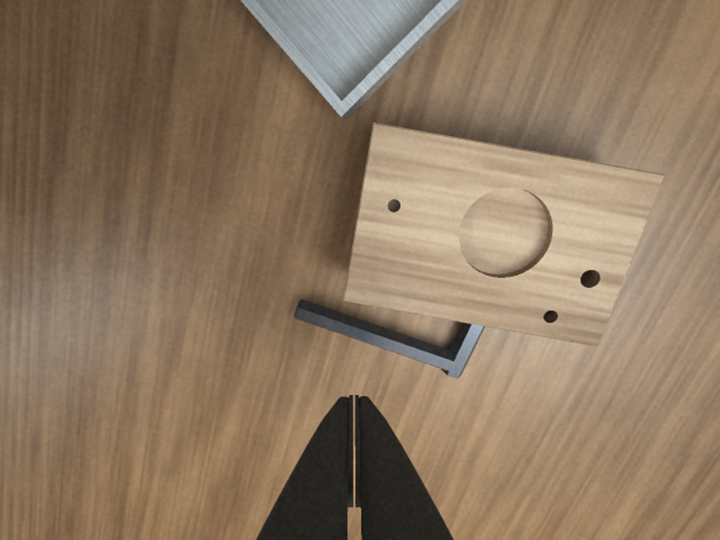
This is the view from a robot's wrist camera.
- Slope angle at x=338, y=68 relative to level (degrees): 0
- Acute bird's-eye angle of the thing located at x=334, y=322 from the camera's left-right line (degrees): 19
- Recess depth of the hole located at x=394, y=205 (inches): 0.2
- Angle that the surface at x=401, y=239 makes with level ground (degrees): 0
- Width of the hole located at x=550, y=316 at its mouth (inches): 0.2
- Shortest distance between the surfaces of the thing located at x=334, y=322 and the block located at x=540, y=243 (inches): 0.2
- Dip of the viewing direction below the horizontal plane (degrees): 73
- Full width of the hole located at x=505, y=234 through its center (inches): 1.1
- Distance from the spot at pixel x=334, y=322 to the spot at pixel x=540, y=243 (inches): 3.3
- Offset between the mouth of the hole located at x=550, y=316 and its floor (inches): 0.2
